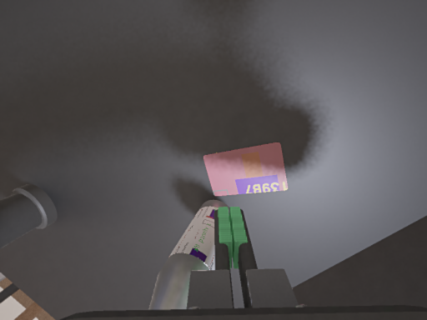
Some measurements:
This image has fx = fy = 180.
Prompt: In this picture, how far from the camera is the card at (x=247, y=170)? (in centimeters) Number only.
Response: 19.7

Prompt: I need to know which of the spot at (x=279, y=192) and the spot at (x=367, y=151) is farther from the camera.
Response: spot at (x=279, y=192)

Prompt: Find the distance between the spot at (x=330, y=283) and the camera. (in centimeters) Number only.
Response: 58.8

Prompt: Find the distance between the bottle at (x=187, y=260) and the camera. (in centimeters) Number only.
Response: 14.2

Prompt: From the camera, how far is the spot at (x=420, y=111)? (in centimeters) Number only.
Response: 13.9

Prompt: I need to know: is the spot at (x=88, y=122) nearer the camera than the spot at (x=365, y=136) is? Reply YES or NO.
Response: NO.

